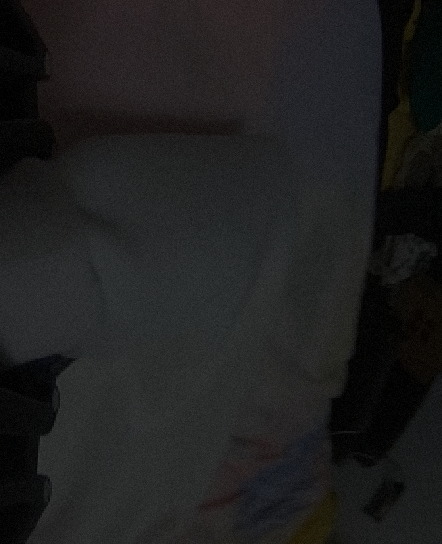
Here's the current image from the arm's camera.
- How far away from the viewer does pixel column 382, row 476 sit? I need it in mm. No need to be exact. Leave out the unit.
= 1407
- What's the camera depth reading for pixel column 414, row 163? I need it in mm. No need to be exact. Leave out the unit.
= 1026
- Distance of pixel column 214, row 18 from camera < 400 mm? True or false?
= True.
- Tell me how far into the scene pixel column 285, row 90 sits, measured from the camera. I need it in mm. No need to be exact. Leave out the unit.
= 278
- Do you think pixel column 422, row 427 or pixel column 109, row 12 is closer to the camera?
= pixel column 109, row 12
